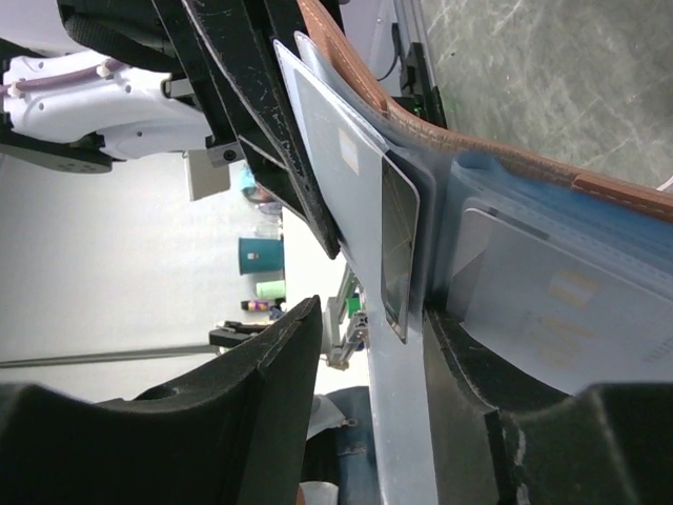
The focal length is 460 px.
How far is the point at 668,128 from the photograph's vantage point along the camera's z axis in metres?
0.18

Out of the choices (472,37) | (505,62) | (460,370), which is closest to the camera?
(460,370)

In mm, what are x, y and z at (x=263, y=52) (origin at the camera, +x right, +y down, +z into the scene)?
(-27, -75, 173)

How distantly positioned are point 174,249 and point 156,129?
8.864ft

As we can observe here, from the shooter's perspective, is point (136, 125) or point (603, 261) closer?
point (603, 261)

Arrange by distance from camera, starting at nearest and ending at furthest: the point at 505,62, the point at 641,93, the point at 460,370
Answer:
the point at 460,370 < the point at 641,93 < the point at 505,62

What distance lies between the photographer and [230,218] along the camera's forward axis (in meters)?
3.14

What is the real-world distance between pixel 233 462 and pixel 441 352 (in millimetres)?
47

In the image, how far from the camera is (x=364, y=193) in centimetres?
12.7

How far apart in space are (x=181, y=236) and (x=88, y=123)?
2762mm

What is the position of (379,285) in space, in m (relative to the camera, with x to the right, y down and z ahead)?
(0.015, 0.011, 0.154)

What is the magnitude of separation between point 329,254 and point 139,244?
310.3cm

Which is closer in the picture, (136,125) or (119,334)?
(136,125)

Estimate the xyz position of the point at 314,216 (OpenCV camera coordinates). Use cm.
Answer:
(-0.7, -1.3, 16.7)

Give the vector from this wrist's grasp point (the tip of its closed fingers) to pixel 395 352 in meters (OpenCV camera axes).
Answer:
(0.078, 0.131, 0.525)

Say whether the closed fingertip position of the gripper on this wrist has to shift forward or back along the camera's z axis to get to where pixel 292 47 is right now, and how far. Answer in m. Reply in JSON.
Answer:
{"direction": "forward", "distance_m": 0.023}

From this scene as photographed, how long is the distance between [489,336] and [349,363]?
1132 millimetres

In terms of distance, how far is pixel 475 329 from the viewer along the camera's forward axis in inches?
5.26

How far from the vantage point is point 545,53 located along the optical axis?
277 millimetres

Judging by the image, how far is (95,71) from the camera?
0.38 meters

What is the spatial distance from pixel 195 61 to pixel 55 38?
55.7 centimetres

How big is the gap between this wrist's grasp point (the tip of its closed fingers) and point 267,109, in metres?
0.08

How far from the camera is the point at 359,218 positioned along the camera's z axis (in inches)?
5.57

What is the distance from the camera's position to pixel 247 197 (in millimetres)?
3226

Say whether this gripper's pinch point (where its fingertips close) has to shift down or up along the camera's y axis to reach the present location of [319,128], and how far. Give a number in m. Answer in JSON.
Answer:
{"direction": "up", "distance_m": 0.052}

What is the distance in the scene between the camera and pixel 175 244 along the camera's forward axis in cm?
303.8
